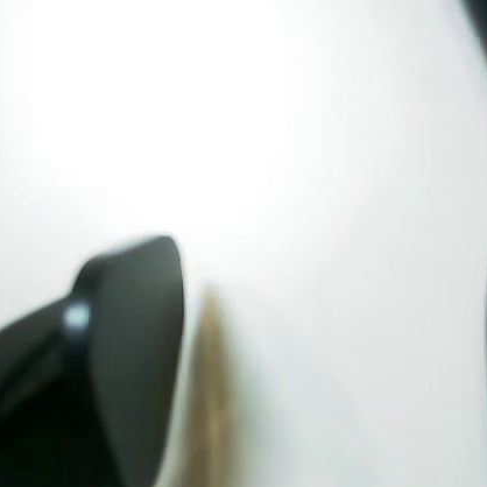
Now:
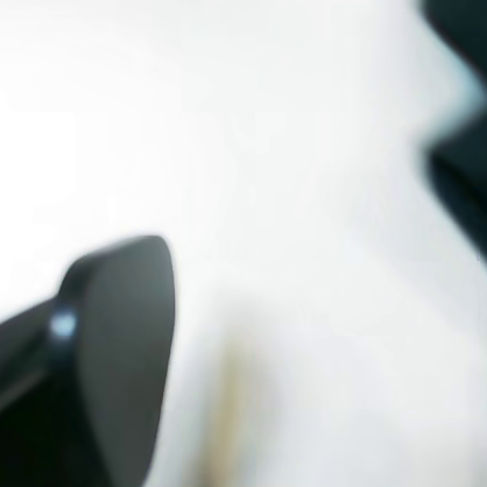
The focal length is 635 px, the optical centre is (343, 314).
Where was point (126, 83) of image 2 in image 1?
out of view
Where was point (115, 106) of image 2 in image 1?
out of view
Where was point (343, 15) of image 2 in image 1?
out of view
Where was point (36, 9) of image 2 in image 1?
out of view
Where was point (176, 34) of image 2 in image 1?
out of view
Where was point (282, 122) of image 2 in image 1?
out of view
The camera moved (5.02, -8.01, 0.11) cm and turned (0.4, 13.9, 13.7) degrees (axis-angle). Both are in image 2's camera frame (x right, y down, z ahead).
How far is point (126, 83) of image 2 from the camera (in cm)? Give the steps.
Match in image 1: out of view, so can't triangulate
Depth by eye ≈ 15.9 cm
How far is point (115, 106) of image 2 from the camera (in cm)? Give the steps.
Match in image 1: out of view, so can't triangulate
Depth by eye ≈ 15.8 cm
